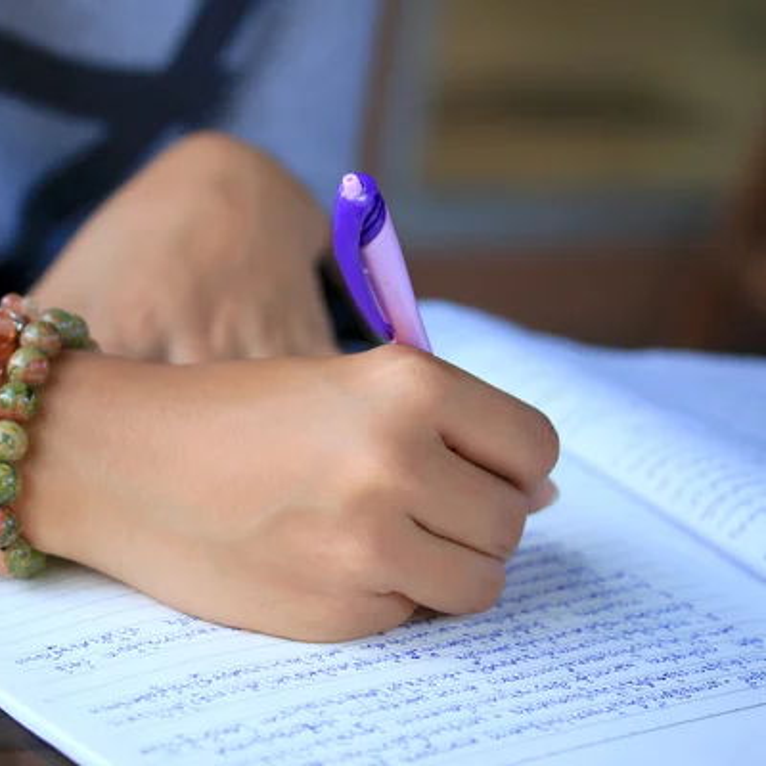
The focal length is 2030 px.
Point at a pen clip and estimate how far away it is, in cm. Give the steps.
Position in the image: (351, 242)
Endpoints: (351, 173), (376, 337)
Apparent span = sqrt((376 - 351)^2 + (337 - 173)^2) = 166 px
Physical span: about 3.3 cm
Distance from the camera = focal length * physical span / apparent span = 2030 * 3.3 / 166 = 40.4 cm
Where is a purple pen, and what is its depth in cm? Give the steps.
Position in the image: (376, 263)
Endpoints: (345, 177), (403, 343)
Apparent span = sqrt((403 - 345)^2 + (343 - 177)^2) = 176 px
Physical span: about 3.6 cm
Distance from the camera = focal length * physical span / apparent span = 2030 * 3.6 / 176 = 41.5 cm
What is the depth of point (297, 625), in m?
0.428
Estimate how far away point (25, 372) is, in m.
0.444
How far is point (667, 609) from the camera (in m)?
0.455
